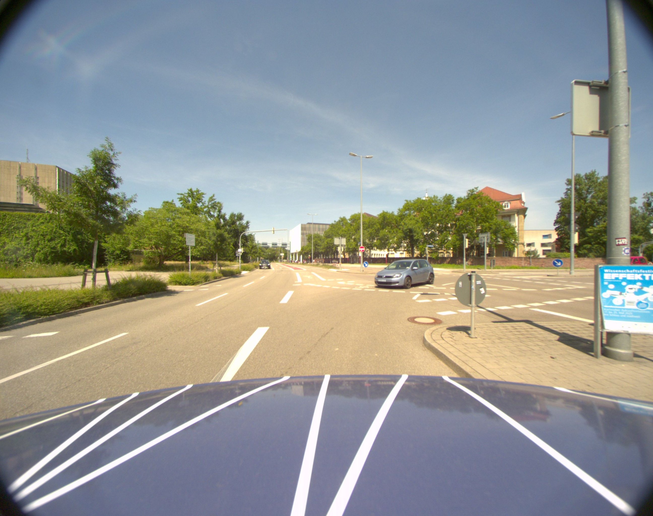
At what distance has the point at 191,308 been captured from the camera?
8396 millimetres

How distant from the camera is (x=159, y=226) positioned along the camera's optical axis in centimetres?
2383

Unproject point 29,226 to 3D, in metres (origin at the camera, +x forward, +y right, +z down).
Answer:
(22.93, -29.88, -3.42)

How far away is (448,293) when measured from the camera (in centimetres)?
1058

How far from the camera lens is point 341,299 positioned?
9354 mm

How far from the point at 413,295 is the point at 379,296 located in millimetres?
1620

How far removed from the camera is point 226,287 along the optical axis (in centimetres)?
1474

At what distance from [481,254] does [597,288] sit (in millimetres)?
73525

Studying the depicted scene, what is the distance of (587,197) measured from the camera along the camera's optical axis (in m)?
54.9

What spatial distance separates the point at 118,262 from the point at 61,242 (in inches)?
233

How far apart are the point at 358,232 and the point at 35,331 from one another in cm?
7596

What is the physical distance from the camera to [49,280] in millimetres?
15541

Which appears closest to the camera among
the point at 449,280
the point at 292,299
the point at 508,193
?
the point at 292,299

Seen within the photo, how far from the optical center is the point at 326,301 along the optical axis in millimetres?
9145

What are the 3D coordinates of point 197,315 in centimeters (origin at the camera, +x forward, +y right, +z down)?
(722, -410, 173)

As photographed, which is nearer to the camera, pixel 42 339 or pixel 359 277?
pixel 42 339

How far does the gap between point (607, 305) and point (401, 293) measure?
8.02 m

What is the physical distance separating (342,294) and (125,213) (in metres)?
9.12

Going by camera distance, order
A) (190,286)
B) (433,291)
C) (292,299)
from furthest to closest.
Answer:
(190,286), (433,291), (292,299)

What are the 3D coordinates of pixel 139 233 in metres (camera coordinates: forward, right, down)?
(24.30, -19.90, -2.86)

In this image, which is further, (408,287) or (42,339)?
(408,287)

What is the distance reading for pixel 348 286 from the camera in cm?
1351
